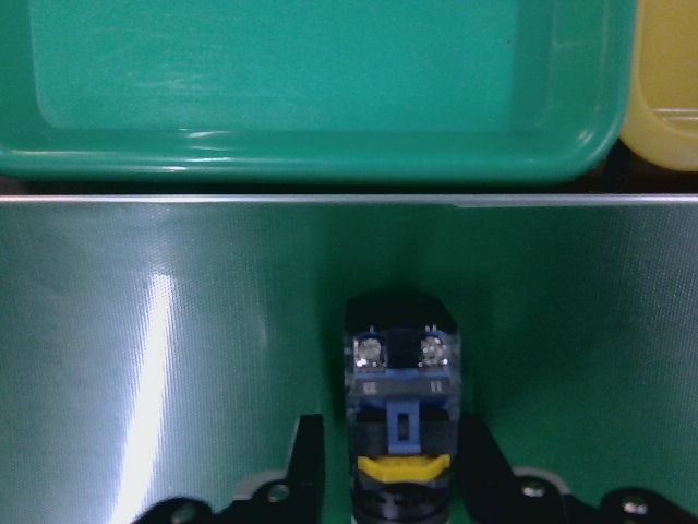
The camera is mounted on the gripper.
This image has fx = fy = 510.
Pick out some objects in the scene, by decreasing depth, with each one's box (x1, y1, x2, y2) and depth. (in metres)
1. green plastic tray: [0, 0, 635, 183], 0.209 m
2. yellow plastic tray: [622, 0, 698, 171], 0.186 m
3. green plastic tray: [0, 195, 698, 524], 0.163 m

